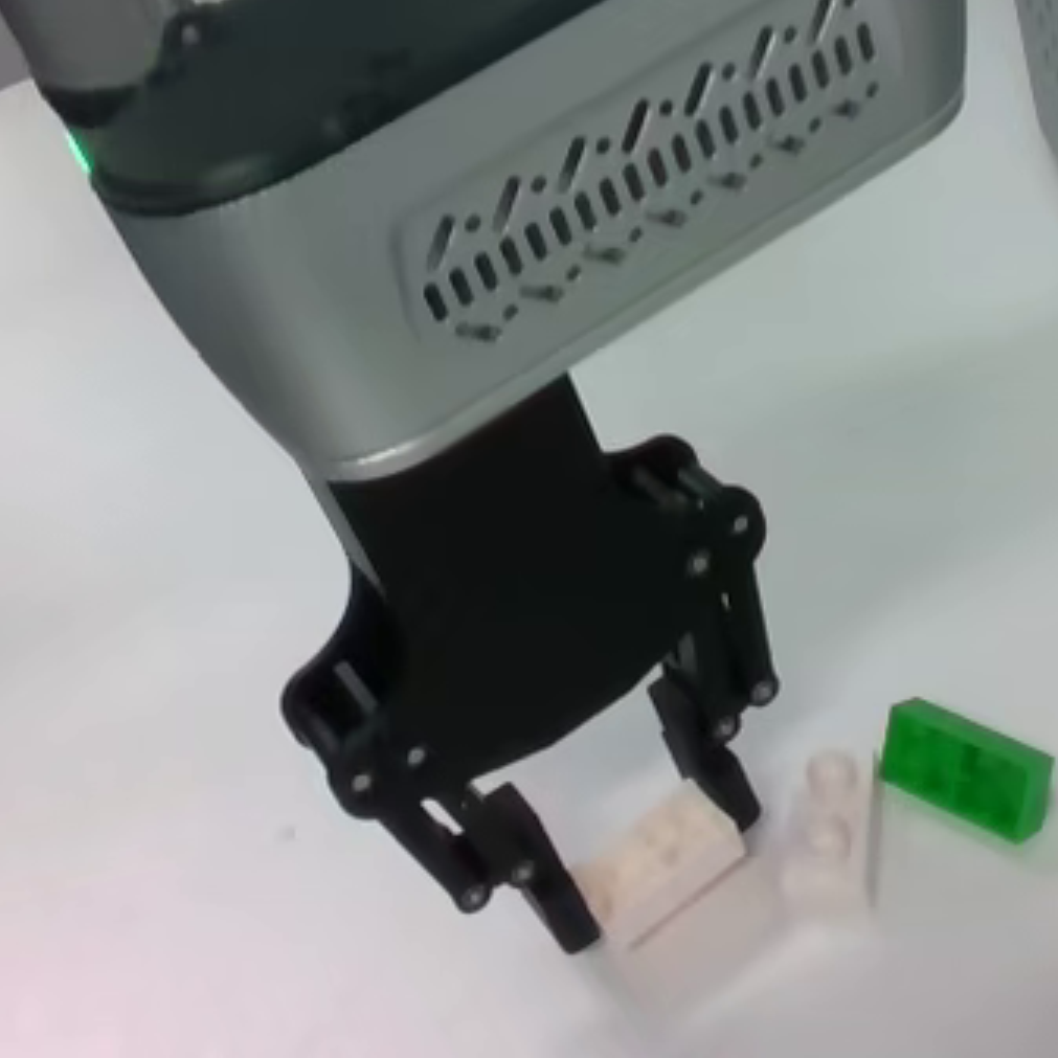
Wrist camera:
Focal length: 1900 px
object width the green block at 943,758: 0.7 inches.
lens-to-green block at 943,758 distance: 14.5 inches.
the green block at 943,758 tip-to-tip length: 1.3 inches.
